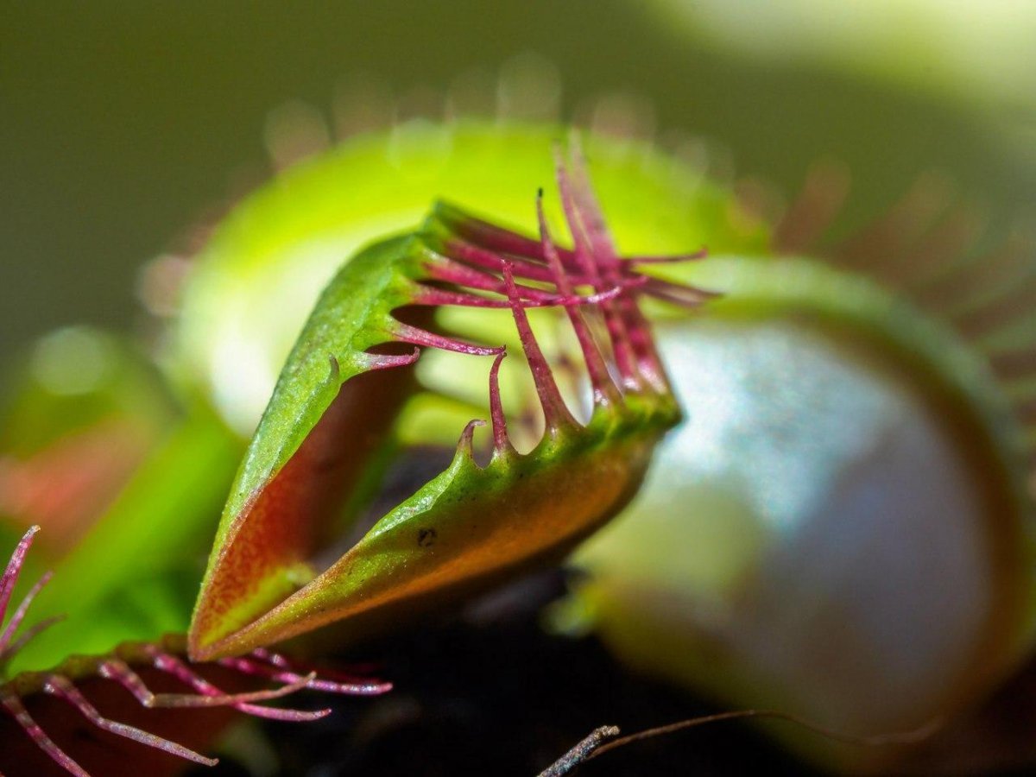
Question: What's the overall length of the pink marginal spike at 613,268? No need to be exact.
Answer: 10 millimetres

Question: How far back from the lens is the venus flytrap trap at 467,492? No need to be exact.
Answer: 52 millimetres

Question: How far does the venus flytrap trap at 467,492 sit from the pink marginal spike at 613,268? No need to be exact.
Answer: 14 millimetres

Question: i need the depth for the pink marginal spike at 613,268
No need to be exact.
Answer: 62 millimetres

